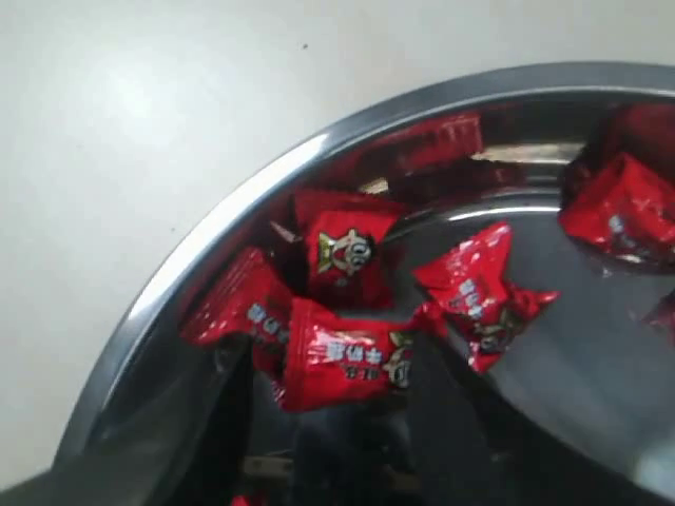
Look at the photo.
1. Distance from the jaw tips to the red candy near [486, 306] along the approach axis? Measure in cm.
1.5 centimeters.
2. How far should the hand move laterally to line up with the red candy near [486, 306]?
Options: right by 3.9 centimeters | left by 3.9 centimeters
right by 3.9 centimeters
